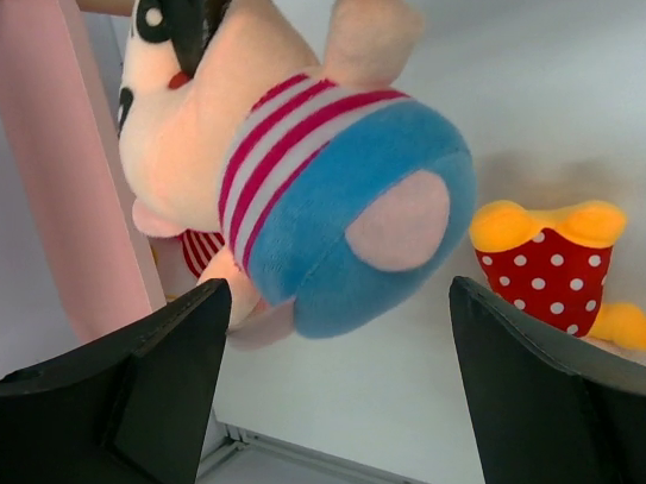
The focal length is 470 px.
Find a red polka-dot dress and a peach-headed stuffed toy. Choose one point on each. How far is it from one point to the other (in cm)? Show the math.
Red polka-dot dress: pixel (552, 277), depth ≈ 31.1 cm
Peach-headed stuffed toy: pixel (333, 182), depth ≈ 13.5 cm
Gap across the image ≈ 15.3 cm
Depth gap = 31.1 − 13.5 = 17.6 cm
Distance = √(gap across the image² + depth gap²) = √(15.3² + 17.6²) = 23.3 cm
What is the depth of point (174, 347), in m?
0.102
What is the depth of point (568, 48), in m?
0.323
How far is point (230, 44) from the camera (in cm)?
15.8
